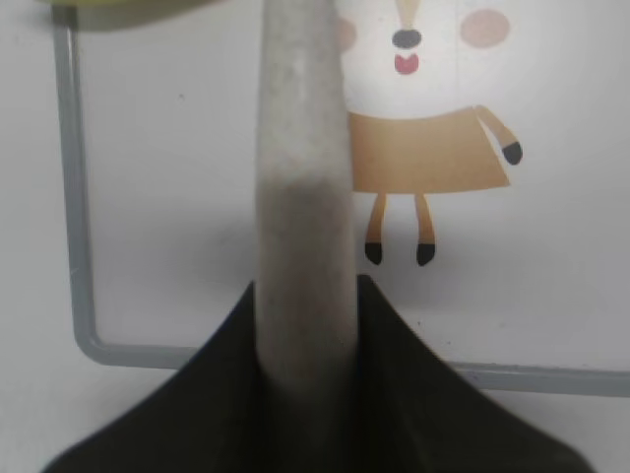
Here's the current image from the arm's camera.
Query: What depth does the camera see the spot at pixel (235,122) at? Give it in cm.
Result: 15.2 cm
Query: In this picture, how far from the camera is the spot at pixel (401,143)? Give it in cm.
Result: 14.3 cm
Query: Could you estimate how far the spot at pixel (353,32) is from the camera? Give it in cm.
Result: 14.2 cm
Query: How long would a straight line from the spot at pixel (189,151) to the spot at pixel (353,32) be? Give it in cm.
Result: 6.3 cm
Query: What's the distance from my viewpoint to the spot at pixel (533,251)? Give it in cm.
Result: 14.1 cm
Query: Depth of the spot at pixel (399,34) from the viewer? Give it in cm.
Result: 13.9 cm
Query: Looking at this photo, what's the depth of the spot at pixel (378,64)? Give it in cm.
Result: 14.2 cm
